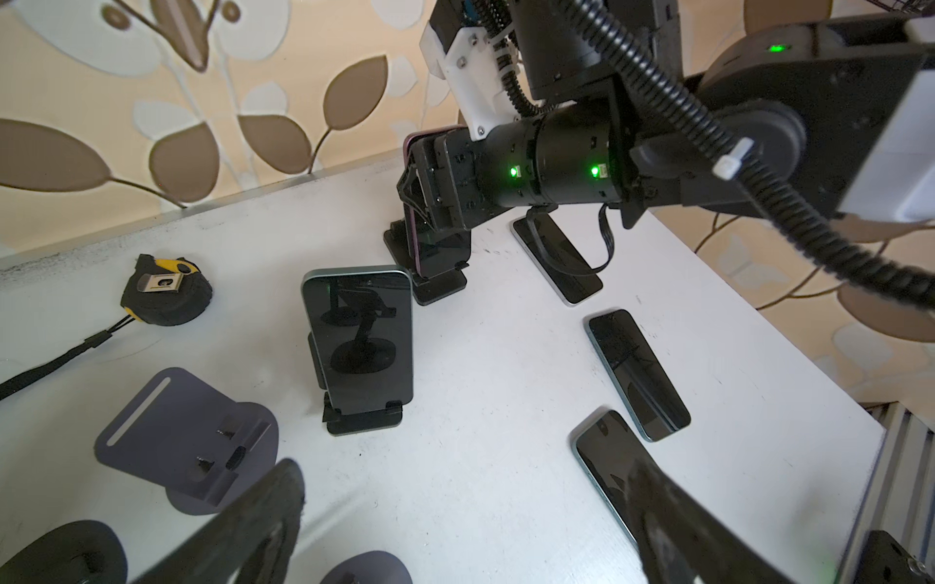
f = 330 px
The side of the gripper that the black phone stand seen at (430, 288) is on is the left.
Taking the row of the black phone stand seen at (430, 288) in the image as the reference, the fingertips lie below it.
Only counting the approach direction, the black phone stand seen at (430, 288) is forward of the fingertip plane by 29.9cm.
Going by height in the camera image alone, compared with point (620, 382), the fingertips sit lower.
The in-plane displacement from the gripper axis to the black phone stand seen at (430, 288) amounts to 4.0cm left and 9.0cm down.
